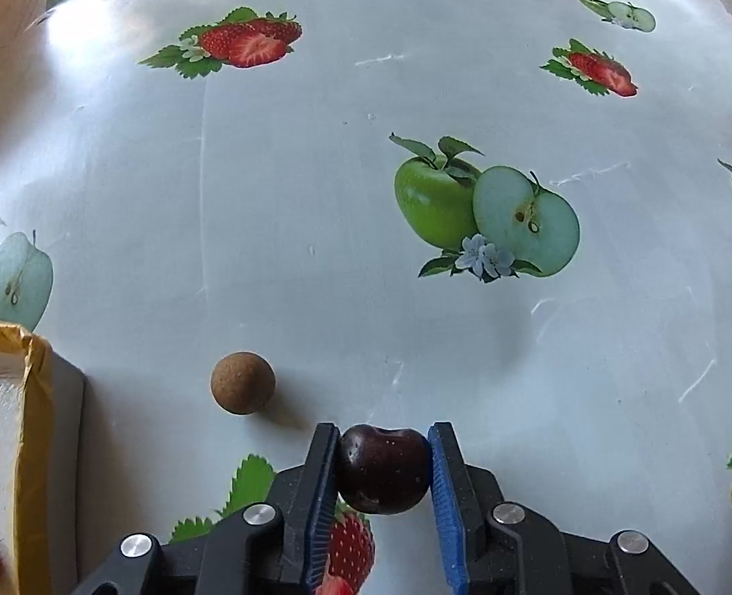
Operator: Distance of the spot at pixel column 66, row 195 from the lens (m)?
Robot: Around 0.165m
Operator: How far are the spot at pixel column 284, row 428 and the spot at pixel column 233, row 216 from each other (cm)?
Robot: Around 8.9cm
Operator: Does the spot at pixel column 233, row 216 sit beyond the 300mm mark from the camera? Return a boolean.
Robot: False
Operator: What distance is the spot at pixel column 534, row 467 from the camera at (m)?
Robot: Around 0.134m
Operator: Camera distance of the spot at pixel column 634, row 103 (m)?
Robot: Around 0.235m
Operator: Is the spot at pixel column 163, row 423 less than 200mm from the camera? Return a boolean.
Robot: True
